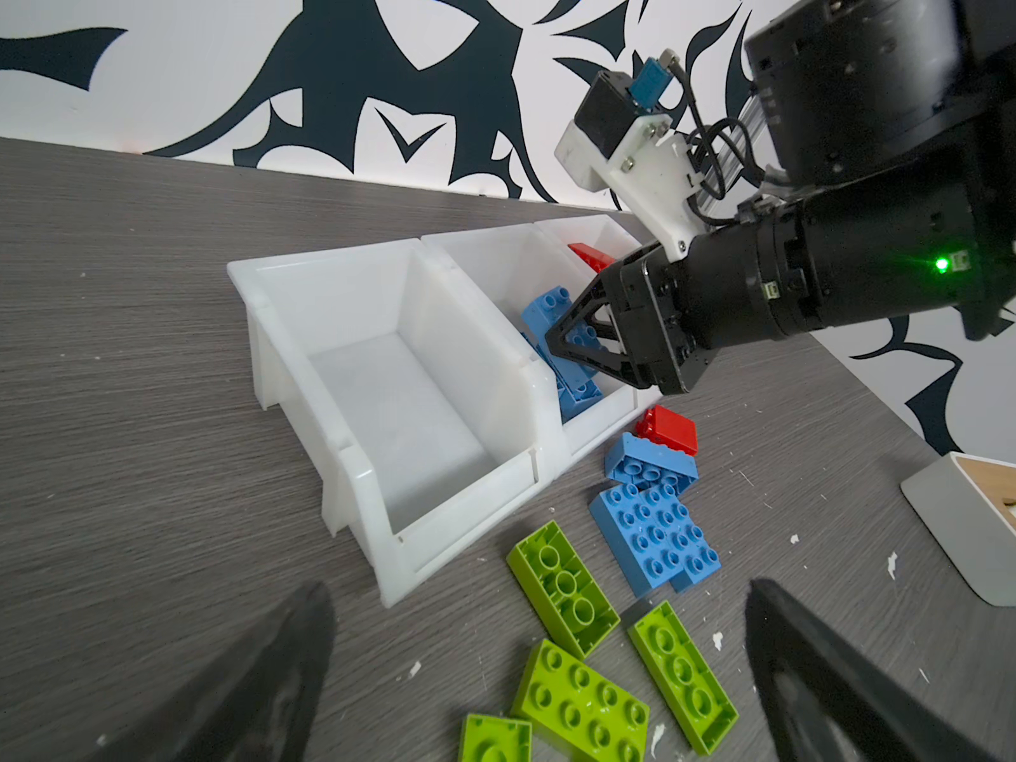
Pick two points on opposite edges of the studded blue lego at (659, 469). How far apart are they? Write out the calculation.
Physical size ≈ 7.2 cm
Edges: (609, 452), (693, 482)
Apparent size = √((693 − 609)² + (482 − 452)²) = 89 px
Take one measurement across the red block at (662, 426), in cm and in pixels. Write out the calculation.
Physical size ≈ 4.9 cm
Edges: (642, 418), (697, 440)
Apparent size = √((697 − 642)² + (440 − 418)²) = 59 px
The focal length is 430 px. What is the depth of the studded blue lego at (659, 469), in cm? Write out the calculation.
Depth = focal length × physical size / apparent size = 430 × 7.2 / 89 = 34.8 cm
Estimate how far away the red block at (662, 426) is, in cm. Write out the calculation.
Depth = focal length × physical size / apparent size = 430 × 4.9 / 59 = 35.7 cm
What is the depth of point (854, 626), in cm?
32.7
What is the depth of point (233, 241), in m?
0.362
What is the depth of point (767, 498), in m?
0.387
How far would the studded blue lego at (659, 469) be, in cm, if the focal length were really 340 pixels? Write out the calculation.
Depth = focal length × physical size / apparent size = 340 × 7.2 / 89 = 27.5 cm
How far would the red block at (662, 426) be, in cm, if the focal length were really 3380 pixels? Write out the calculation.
Depth = focal length × physical size / apparent size = 3380 × 4.9 / 59 = 280.7 cm
